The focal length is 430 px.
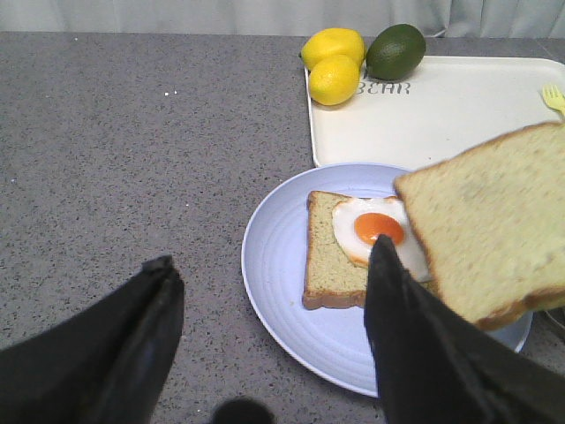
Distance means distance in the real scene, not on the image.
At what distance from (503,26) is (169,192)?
61.0 cm

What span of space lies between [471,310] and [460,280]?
1.8 centimetres

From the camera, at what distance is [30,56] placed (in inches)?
24.83

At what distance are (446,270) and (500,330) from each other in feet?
0.32

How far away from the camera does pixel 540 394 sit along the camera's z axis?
0.214ft

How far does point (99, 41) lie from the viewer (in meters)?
0.67

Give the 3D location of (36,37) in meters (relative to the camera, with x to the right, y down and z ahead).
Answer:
(-0.383, -0.240, 0.677)

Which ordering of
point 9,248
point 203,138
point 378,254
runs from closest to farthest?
point 378,254, point 9,248, point 203,138

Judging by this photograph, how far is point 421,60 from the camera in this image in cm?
63.4

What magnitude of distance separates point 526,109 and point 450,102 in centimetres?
9.4

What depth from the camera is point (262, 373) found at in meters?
0.31

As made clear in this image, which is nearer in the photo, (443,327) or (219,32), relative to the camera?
(443,327)

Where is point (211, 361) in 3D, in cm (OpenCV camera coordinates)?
(-5.2, 12.2, 31.3)

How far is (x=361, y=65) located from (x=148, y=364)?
535mm

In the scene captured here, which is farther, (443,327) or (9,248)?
(9,248)

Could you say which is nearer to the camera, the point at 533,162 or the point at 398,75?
the point at 533,162

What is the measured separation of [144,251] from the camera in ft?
1.26

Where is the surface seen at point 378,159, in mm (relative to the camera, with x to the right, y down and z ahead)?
(105, -36, 477)

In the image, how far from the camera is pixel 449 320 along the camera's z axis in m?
0.09

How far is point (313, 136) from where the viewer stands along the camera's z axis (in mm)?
482

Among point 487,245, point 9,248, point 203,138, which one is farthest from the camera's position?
point 203,138

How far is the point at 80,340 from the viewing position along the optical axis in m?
0.07

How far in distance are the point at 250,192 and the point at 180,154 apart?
0.326ft
